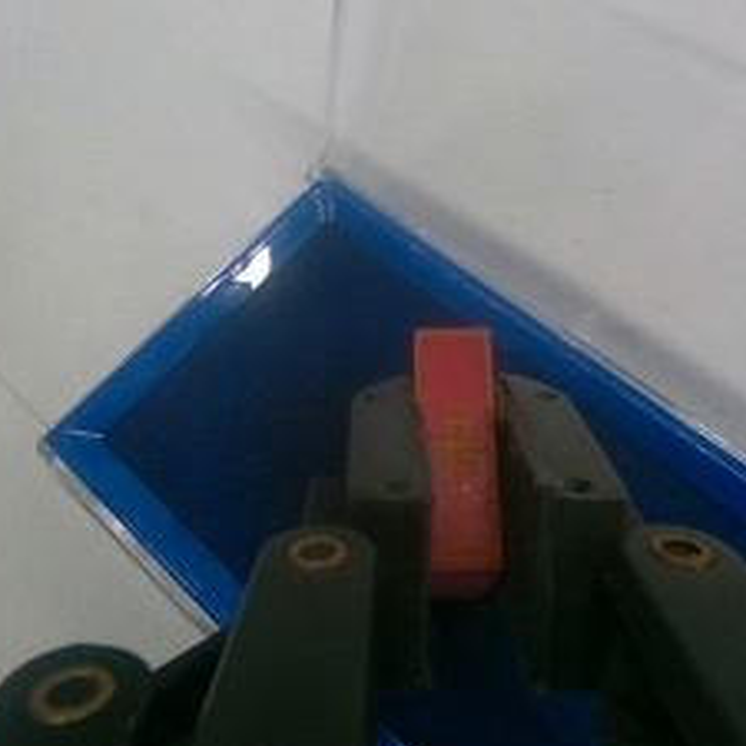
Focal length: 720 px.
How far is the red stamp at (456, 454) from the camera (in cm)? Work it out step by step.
Real span ~ 3.8 cm
Opposite edges: (452, 328), (461, 593)
Span in the image = sqrt((461 - 452)**2 + (593 - 328)**2) = 265 px
Depth = focal length * real span / span in the image = 720 * 3.8 / 265 = 10.3 cm
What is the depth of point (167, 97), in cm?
19.8
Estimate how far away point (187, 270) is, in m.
0.17
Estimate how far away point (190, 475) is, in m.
0.14
